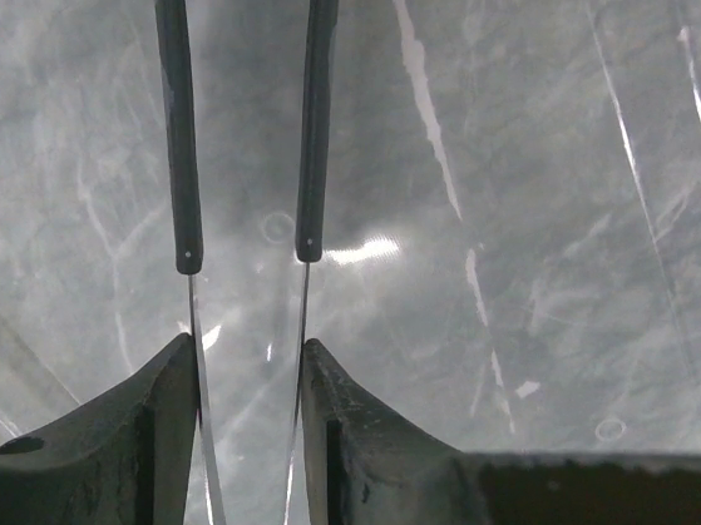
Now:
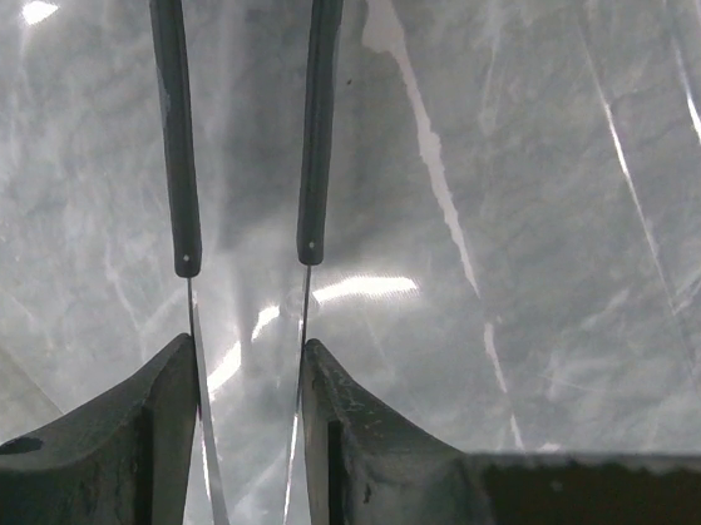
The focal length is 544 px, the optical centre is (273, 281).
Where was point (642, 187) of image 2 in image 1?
[626, 105]
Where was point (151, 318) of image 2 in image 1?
[124, 242]
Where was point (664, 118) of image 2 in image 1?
[648, 28]
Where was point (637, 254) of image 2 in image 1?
[620, 176]
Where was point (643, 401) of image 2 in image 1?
[624, 336]
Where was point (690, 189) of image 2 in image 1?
[673, 106]
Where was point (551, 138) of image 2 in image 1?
[535, 48]
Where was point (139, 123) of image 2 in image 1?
[114, 24]
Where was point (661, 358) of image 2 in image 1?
[642, 290]
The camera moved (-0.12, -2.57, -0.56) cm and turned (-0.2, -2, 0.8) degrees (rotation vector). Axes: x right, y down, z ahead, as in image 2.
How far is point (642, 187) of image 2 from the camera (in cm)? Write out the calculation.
Same point in image 1: (626, 105)
Lens distortion: small
Corrected for the turn = (626, 105) rotated by (0.2, 2, -0.8) degrees = (651, 94)
Shift in y = 94 - 187 = -93 px
Pixels from centre = 94 - 281 = -187 px
Depth = (focal length * move down - pixels from centre * move ahead) / shift = (544 * (-2.57) - (-187) * (-0.56)) / (-93) = (-1398.08 - 104.72) / (-93) = -1502.8 / (-93) = 16.2 cm
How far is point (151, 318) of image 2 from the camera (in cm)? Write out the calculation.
Same point in image 1: (124, 242)
Lens distortion: small
Corrected for the turn = (124, 242) rotated by (0.2, 2, -0.8) degrees = (144, 242)
Shift in y = 242 - 318 = -76 px
Pixels from centre = 242 - 281 = -39 px
Depth = (focal length * move down - pixels from centre * move ahead) / shift = (544 * (-2.57) - (-39) * (-0.56)) / (-76) = (-1398.08 - 21.84) / (-76) = -1419.92 / (-76) = 18.7 cm
